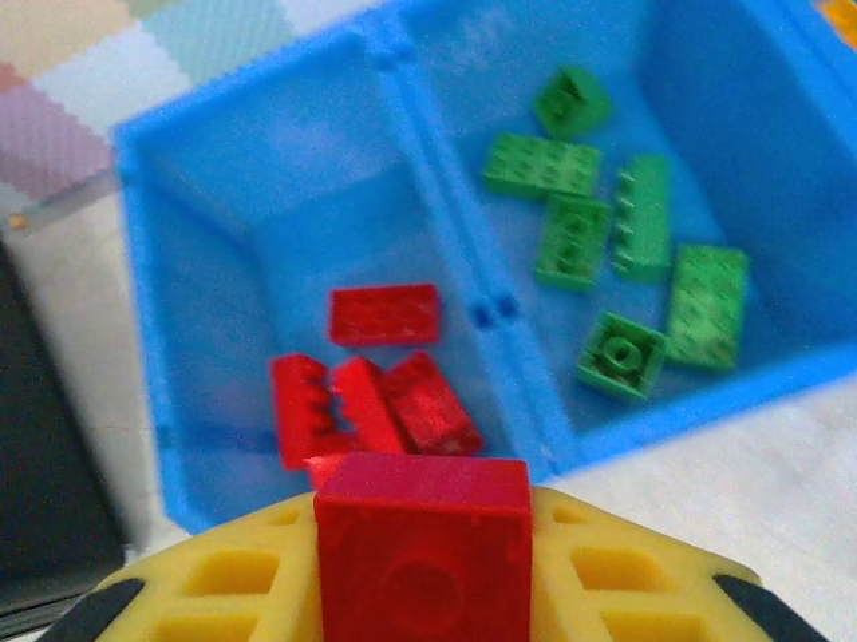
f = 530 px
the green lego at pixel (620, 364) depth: 10.1 inches
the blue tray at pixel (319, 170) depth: 13.4 inches
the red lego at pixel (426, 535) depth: 2.8 inches
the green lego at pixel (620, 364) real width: 1.4 inches
